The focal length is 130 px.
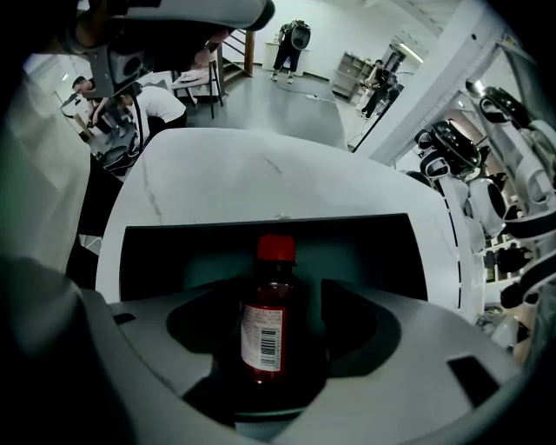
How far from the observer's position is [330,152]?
0.194m

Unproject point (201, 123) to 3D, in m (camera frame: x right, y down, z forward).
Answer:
(-0.905, -1.088, 1.207)

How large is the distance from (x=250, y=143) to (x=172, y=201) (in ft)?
0.433

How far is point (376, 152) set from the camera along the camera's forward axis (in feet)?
2.684

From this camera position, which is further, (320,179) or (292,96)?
(292,96)

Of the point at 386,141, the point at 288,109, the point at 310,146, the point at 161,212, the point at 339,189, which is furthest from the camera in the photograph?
the point at 288,109

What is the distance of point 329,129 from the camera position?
1557 mm

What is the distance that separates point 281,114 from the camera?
4.928 ft

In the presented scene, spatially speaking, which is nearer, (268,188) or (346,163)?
(268,188)

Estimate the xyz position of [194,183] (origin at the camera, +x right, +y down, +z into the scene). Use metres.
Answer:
(-0.105, -0.042, 0.144)

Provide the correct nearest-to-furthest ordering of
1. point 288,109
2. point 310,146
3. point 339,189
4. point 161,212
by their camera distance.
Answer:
1. point 161,212
2. point 339,189
3. point 310,146
4. point 288,109

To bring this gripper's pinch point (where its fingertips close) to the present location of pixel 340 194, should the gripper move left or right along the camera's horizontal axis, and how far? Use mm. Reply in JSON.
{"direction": "right", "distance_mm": 90}

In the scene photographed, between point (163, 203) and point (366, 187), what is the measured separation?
28.1 centimetres

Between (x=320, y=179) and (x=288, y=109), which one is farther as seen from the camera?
(x=288, y=109)

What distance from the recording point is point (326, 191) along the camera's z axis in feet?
0.540

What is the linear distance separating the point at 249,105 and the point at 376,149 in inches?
66.26

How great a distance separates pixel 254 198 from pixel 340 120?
247.9cm

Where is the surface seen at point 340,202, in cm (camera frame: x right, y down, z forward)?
(7.9, -1.9, 16.2)

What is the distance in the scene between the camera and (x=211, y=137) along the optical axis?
17.5 centimetres

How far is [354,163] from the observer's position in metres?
0.194

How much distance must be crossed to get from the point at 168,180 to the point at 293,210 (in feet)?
0.555

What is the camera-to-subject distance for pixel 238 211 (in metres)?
0.140

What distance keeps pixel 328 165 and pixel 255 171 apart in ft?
0.352

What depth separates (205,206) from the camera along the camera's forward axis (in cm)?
13.7

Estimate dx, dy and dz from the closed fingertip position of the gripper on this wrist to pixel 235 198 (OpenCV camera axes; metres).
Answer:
(-0.042, -0.075, 0.038)

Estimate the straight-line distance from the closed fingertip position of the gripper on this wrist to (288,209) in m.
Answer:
0.077
